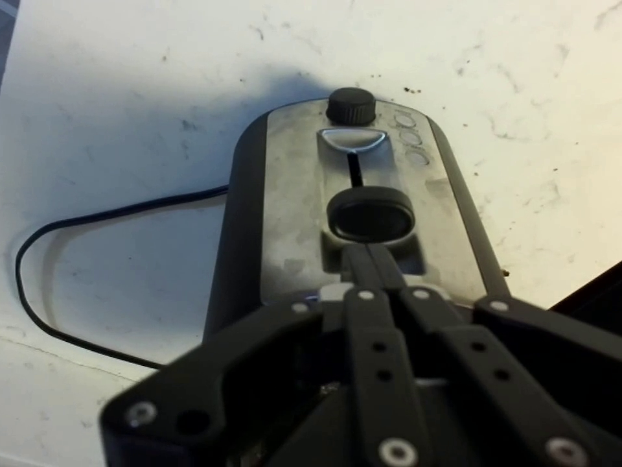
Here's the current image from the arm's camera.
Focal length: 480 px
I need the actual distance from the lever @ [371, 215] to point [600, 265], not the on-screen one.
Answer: 318 millimeters
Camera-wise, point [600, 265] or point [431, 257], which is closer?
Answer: point [431, 257]
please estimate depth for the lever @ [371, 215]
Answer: 197 millimeters
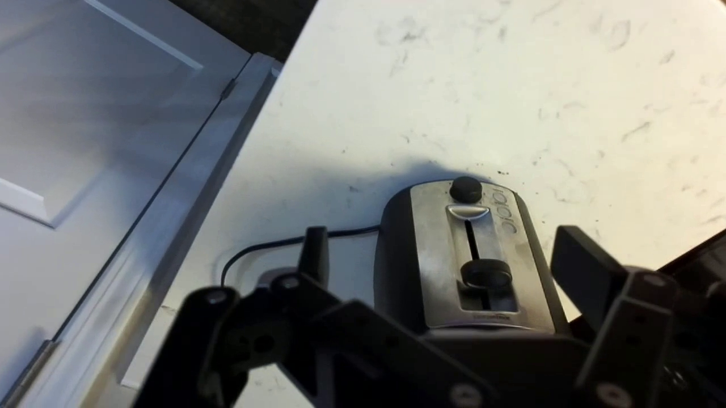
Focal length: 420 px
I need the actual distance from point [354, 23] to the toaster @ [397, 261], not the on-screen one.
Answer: 200 millimeters
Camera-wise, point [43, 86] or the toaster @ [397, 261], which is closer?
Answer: the toaster @ [397, 261]
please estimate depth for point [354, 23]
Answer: 337 millimeters
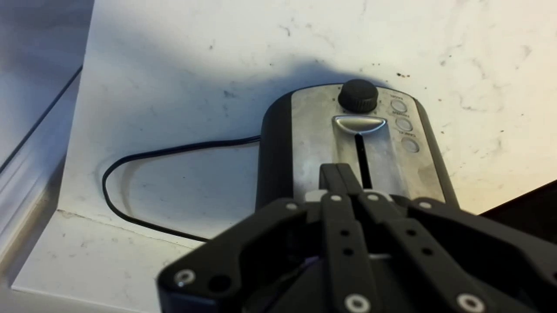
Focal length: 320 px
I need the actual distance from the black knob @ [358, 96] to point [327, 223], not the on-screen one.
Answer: 148 millimeters
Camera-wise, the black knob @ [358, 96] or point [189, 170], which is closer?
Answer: the black knob @ [358, 96]
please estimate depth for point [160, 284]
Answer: 83 millimeters
